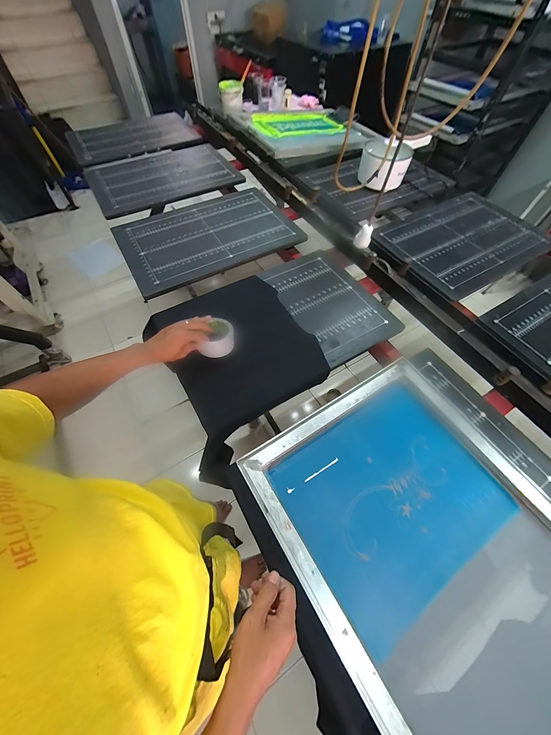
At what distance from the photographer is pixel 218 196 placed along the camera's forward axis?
1031mm

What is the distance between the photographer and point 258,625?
321 millimetres

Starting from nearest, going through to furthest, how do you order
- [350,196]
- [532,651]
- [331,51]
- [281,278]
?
[532,651] → [281,278] → [350,196] → [331,51]

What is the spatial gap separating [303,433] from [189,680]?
0.362 meters

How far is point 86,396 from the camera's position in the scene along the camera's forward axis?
1.489 ft

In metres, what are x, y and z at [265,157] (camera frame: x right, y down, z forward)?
(-0.042, -0.904, 1.112)

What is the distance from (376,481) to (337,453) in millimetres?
89

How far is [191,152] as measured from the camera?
1.175 meters

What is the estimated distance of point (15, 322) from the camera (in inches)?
56.67

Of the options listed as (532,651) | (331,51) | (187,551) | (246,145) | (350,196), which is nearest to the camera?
(187,551)

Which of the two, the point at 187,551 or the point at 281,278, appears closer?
the point at 187,551

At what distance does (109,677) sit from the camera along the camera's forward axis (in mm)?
194

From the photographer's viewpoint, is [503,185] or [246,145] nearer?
[246,145]

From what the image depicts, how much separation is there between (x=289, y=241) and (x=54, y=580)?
0.949m

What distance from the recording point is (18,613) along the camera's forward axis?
0.528 ft

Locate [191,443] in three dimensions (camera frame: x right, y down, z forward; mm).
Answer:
(-450, 403, 1380)

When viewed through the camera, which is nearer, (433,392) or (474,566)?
(474,566)

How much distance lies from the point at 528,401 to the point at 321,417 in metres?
0.506

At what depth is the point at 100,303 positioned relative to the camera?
1708 millimetres

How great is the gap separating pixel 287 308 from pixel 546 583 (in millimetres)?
754

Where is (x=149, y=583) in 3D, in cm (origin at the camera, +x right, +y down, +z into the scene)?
(-13.1, 22.4, 26.8)

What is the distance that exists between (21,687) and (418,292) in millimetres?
967

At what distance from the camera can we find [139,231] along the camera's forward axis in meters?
0.906
